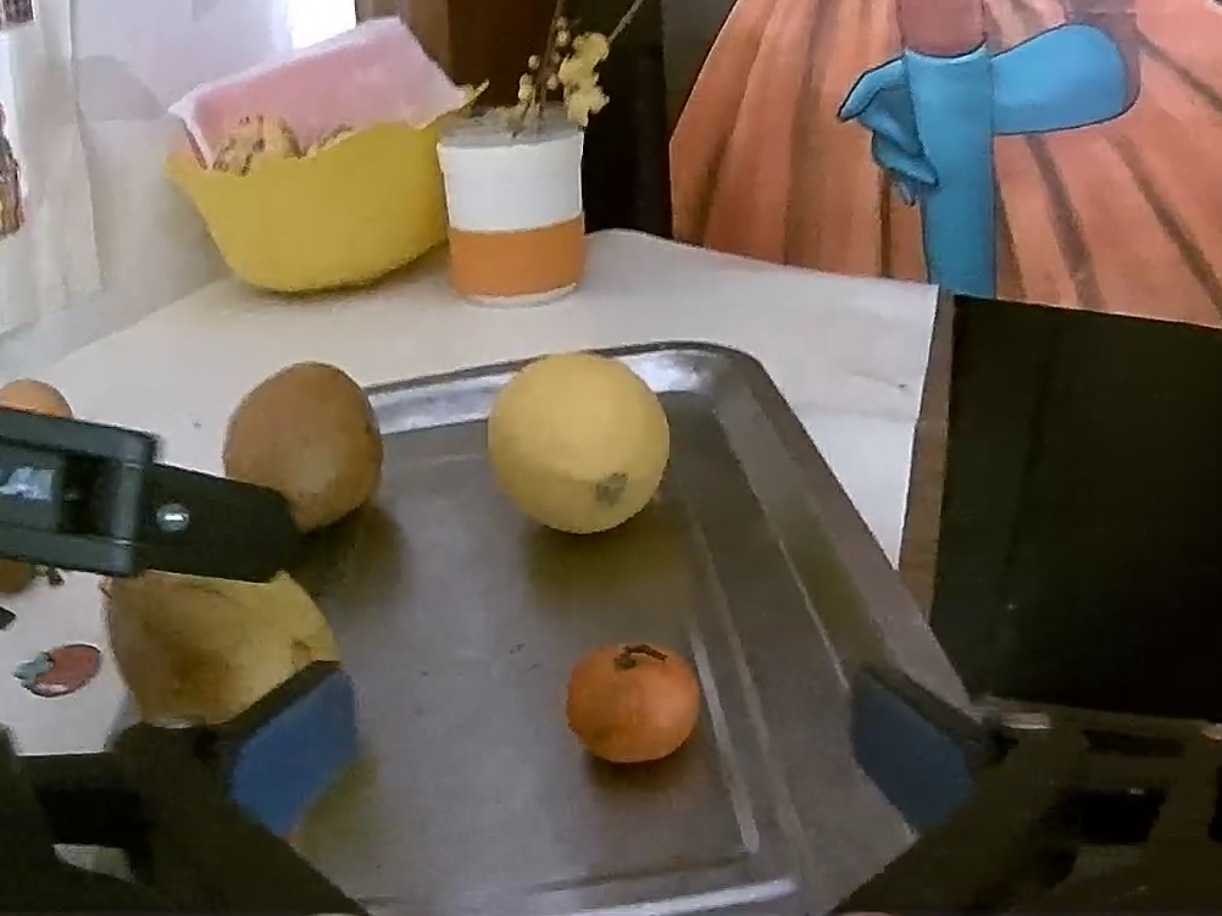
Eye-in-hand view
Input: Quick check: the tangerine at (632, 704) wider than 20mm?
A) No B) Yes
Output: B
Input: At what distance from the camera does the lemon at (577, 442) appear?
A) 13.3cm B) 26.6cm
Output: B
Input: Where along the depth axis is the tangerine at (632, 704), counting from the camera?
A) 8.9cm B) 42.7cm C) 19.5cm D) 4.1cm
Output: C
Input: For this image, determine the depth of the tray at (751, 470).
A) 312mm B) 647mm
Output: A
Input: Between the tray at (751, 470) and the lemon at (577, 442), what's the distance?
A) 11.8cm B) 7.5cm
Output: B
